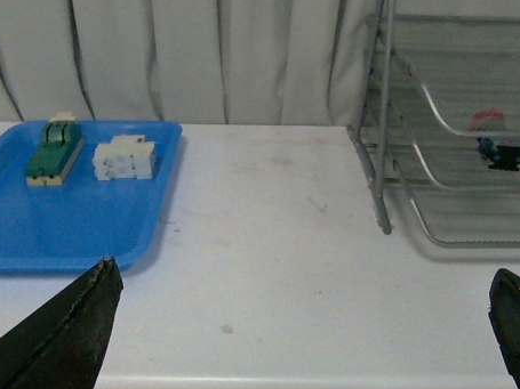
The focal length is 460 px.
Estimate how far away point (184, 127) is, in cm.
77.1
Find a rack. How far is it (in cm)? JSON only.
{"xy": [384, 116], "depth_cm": 54.9}
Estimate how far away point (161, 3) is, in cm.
64.4
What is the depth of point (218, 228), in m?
0.534
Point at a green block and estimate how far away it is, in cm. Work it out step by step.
Location: (54, 153)
Edges: (37, 146), (73, 163)
Apparent span = √((73 - 37)² + (163 - 146)²) = 40 px
Actual span ≈ 5.6 cm
Depth = focal length × actual span / apparent span = 460 × 5.6 / 40 = 64.4 cm
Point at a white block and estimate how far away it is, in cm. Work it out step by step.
Location: (125, 159)
Edges: (93, 157), (154, 157)
Apparent span = 154 - 93 = 61 px
Actual span ≈ 8.1 cm
Depth = focal length × actual span / apparent span = 460 × 8.1 / 61 = 61.1 cm
